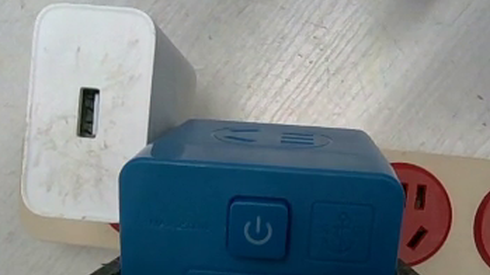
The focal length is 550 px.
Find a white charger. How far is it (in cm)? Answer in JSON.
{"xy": [111, 83], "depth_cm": 13.7}
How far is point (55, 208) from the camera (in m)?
0.138
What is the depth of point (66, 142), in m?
0.138
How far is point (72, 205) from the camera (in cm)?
13.8
